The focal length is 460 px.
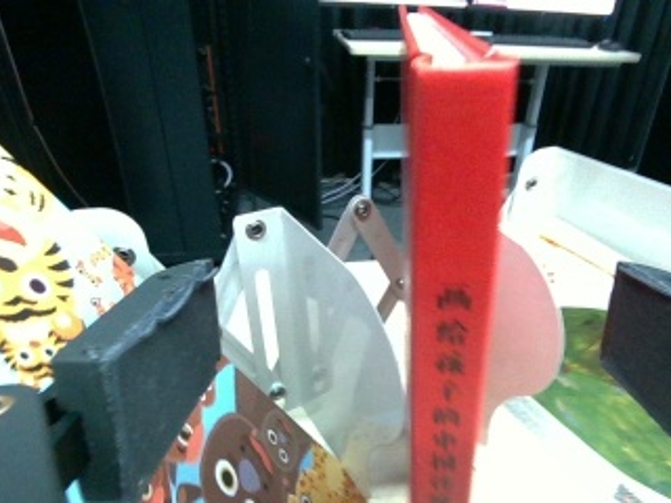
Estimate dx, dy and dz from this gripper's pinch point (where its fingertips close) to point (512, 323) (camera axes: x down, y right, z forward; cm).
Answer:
(2.4, 5.9, 8.2)

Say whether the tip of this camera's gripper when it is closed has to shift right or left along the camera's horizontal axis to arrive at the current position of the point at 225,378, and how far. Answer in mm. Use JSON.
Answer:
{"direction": "left", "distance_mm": 63}

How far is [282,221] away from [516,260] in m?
0.10

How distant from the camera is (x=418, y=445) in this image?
7.6 centimetres

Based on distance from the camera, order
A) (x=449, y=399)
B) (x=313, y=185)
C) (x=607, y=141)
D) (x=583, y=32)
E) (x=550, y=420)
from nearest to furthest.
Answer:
(x=449, y=399), (x=550, y=420), (x=313, y=185), (x=583, y=32), (x=607, y=141)

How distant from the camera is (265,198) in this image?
6.285 feet

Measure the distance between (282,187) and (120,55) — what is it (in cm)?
74.1

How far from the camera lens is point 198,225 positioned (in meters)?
1.48

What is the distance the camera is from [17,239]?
0.435 feet

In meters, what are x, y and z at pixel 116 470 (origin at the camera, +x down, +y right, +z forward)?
(0.029, -0.029, 0.063)

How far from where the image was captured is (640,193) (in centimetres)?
22.1

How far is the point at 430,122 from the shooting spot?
0.05 metres

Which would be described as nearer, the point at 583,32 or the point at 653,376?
the point at 653,376

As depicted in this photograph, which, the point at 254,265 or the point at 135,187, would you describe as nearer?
the point at 254,265

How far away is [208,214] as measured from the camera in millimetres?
1473

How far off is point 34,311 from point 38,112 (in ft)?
4.57

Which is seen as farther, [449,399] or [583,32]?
[583,32]

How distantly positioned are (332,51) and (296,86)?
55.4 cm

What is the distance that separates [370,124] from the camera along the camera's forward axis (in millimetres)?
1858

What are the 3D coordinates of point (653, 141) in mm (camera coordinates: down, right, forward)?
(-363, 1044, 1408)

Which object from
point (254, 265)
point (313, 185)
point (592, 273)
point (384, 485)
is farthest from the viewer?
point (313, 185)

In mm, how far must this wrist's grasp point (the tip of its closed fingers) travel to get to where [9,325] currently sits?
99

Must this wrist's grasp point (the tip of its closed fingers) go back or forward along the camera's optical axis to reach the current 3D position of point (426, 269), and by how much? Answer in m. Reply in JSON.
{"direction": "back", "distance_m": 0.054}

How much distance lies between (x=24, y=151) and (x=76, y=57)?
28.5 cm

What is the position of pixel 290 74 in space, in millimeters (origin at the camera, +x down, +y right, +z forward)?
(-607, -151, 1573)

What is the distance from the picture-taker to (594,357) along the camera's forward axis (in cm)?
22.9

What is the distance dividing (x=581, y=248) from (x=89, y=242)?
22.7 cm
